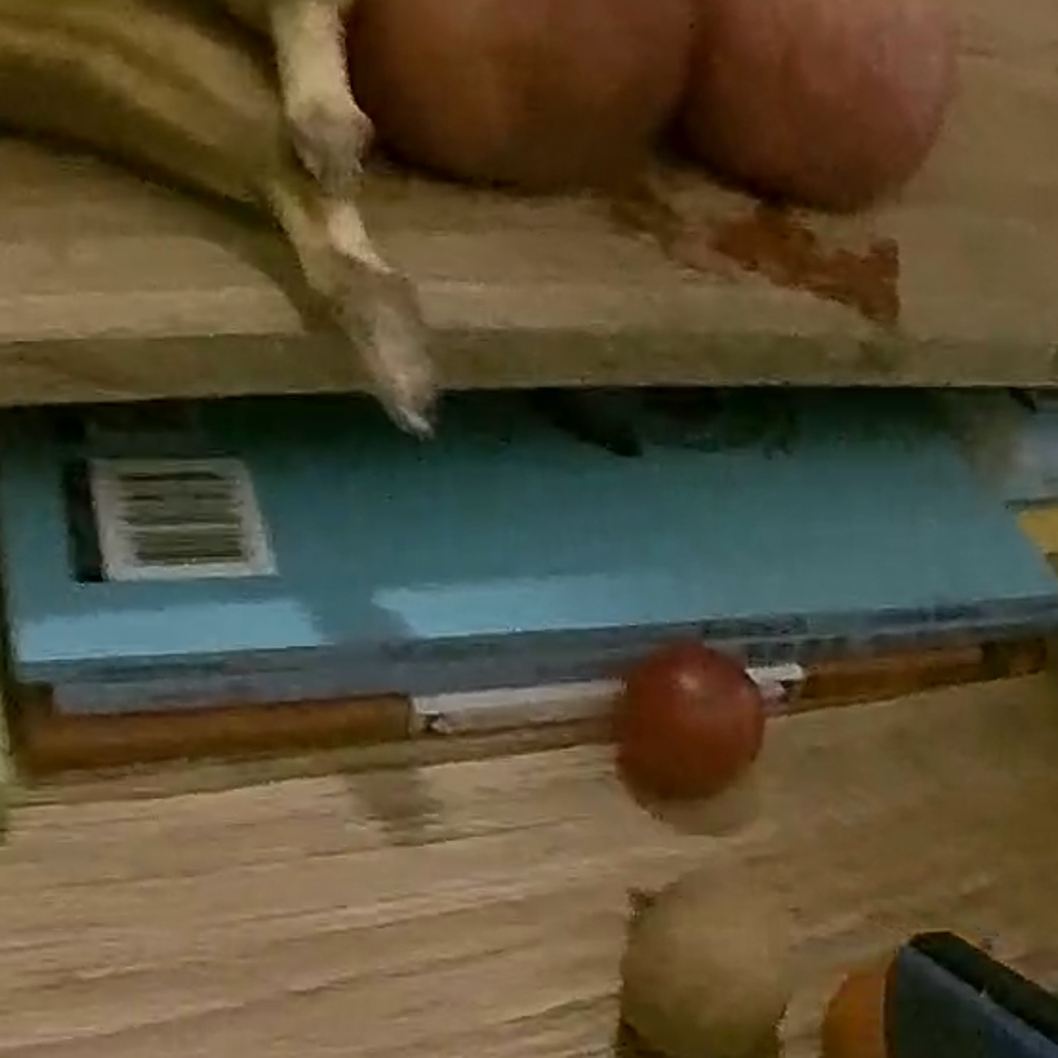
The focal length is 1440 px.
**Right or left? Which way must the cherry tomato at x=689, y=704 be moved for it to appear horizontally centred in the photo?**
left

**Is the cherry tomato at x=689, y=704 small enough across to fit between gripper fingers set to 0.01 metres? (yes/no)**
no

